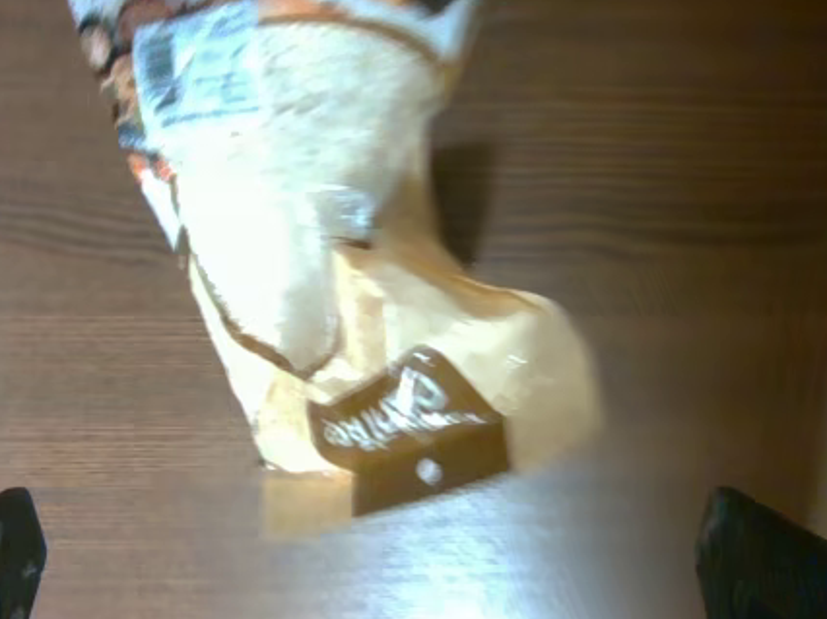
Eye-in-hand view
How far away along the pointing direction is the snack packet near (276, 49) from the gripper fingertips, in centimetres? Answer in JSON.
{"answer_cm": 14.4}

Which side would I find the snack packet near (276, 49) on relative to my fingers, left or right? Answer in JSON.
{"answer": "left"}

